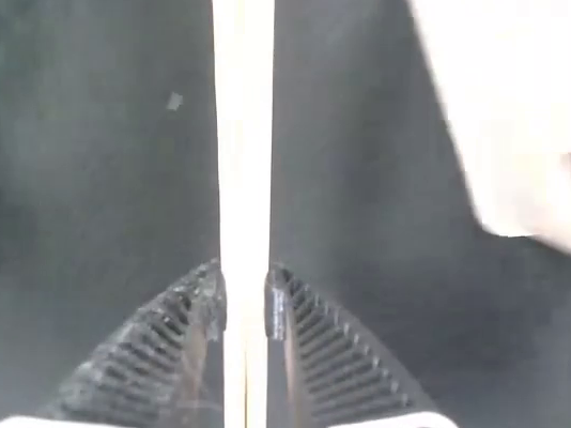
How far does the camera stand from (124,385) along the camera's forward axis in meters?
0.09

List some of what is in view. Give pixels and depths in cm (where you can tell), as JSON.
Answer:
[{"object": "basket", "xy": [512, 106], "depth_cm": 15.9}, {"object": "chopsticks", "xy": [242, 180]}]

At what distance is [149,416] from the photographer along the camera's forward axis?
82mm

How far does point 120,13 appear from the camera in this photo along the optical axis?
0.586 feet

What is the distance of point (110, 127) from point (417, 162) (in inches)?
4.90

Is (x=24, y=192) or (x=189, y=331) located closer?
(x=189, y=331)

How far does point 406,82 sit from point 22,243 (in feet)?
0.55

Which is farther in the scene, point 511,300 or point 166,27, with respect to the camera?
point 511,300

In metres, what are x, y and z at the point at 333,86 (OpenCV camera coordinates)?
(0.019, -0.051, 0.193)

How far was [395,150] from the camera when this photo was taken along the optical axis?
7.96 inches

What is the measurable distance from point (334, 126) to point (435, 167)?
47 mm

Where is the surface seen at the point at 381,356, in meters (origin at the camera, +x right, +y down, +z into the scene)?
(0.019, 0.028, 0.097)

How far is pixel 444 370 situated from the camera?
0.744 ft

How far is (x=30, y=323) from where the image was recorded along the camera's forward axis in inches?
7.82

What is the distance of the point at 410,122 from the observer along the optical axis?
20.0 centimetres

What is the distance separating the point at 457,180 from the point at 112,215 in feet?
0.47

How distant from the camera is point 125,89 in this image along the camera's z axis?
7.26 inches

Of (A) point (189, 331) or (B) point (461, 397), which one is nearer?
(A) point (189, 331)
